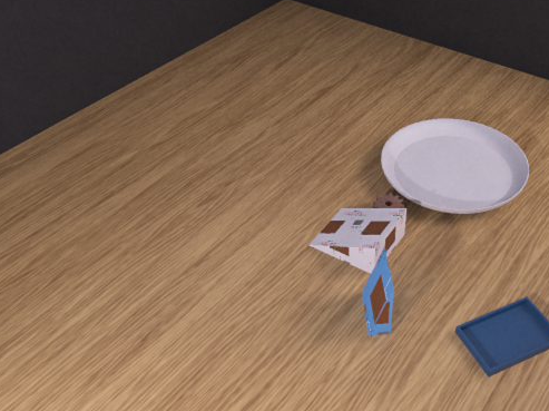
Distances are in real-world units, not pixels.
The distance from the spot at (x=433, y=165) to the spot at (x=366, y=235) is 249 mm.
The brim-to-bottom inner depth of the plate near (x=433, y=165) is 23 mm.
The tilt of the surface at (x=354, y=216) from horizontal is 26°.
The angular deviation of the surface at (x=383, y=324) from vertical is 0°.
